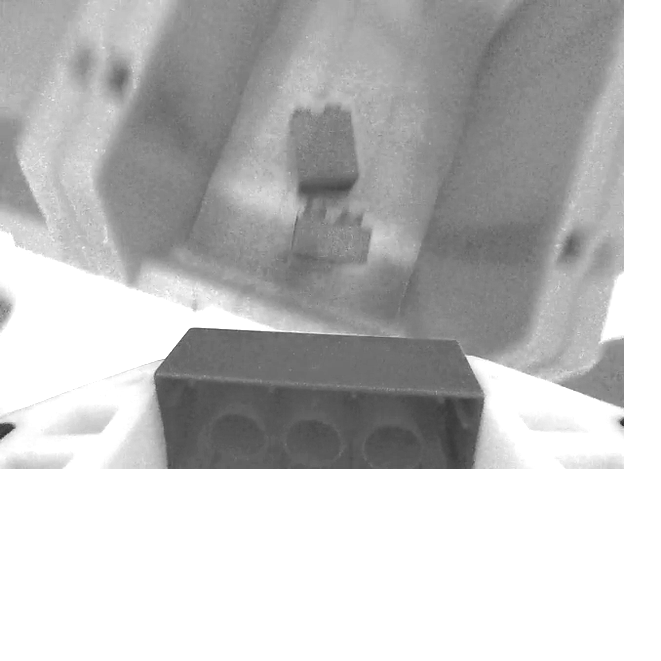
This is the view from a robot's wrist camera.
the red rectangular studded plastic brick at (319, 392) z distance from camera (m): 0.069
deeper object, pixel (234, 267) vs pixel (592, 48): pixel (234, 267)
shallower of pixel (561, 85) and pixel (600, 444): pixel (600, 444)
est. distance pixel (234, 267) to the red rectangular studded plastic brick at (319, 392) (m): 0.150
